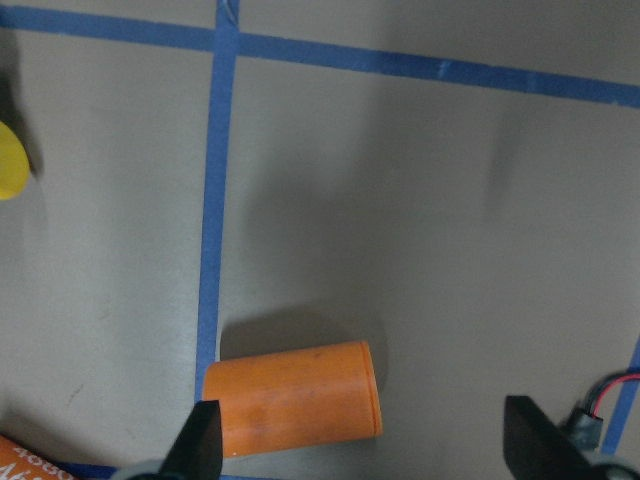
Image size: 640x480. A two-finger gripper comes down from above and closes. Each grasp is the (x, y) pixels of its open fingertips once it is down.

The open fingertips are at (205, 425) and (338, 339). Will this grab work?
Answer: No

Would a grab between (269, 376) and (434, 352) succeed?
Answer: No

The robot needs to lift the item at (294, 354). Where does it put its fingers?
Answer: [[225, 416], [386, 394]]

